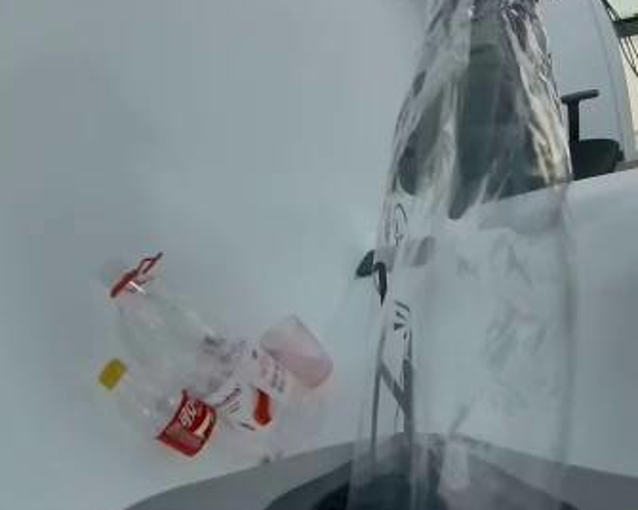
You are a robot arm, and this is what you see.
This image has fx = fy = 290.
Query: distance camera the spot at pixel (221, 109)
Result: 46.2 cm
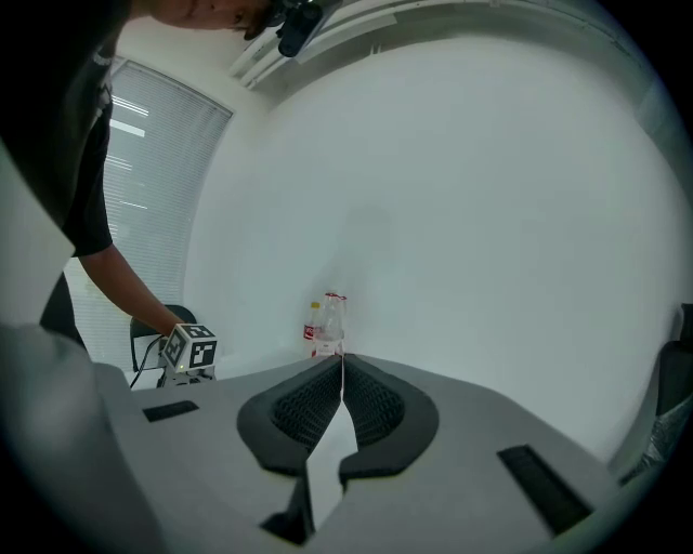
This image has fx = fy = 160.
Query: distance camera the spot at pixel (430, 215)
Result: 41.3 cm
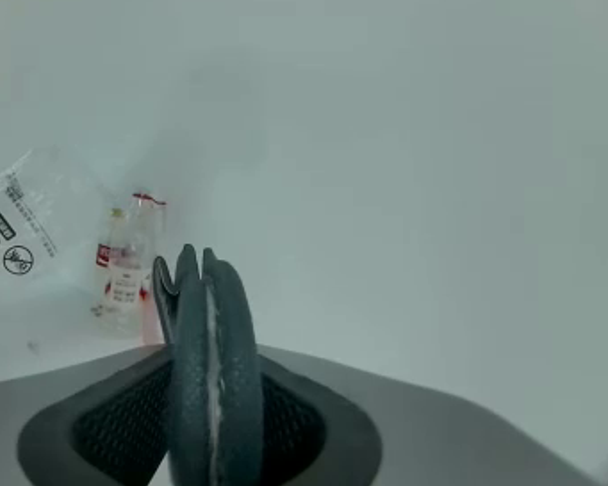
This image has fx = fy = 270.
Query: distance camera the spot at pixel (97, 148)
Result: 46.5 cm
